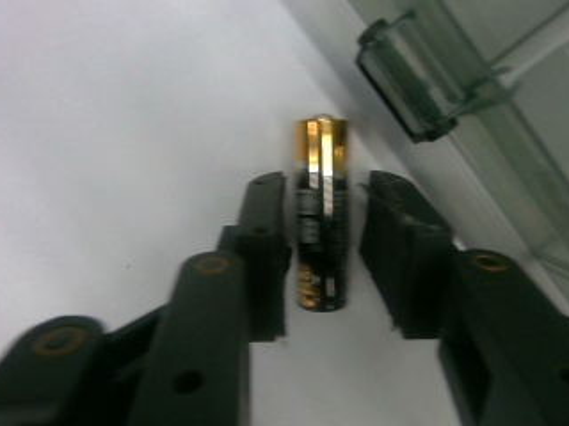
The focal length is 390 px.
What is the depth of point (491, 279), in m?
0.07
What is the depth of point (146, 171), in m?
0.11
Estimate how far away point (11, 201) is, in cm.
11.3
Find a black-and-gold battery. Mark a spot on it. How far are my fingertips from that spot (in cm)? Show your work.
Where the fingertips would meet: pixel (328, 235), depth ≈ 11.2 cm
Black-and-gold battery: pixel (320, 130), depth ≈ 8.5 cm
Ahead = object depth - fingertip depth = 8.5 - 11.2 = -2.7 cm
Right of the fingertips ≈ -0.4 cm
Down from the fingertips ≈ -2.5 cm
Distance = √(ahead² + right² + down²) = √((-2.7)² + (-0.4)² + (-2.5)²) = 3.7 cm
